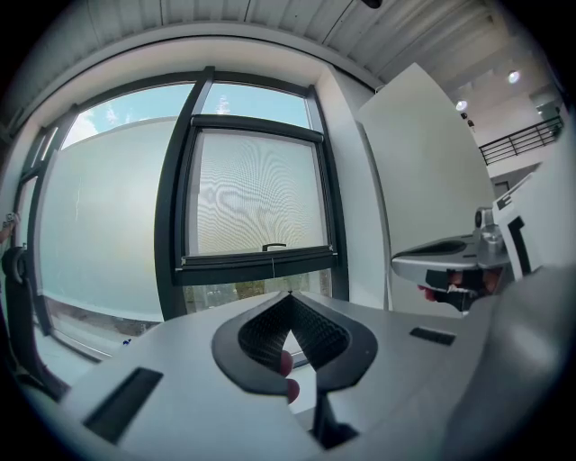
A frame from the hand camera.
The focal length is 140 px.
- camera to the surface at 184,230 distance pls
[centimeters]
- About 54.1 centimeters
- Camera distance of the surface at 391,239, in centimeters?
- About 48.9 centimeters
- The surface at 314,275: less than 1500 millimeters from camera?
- Yes
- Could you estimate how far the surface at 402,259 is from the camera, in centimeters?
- About 10.1 centimeters
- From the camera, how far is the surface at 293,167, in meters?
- About 0.843 meters
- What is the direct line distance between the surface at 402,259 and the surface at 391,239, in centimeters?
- About 51.0 centimeters
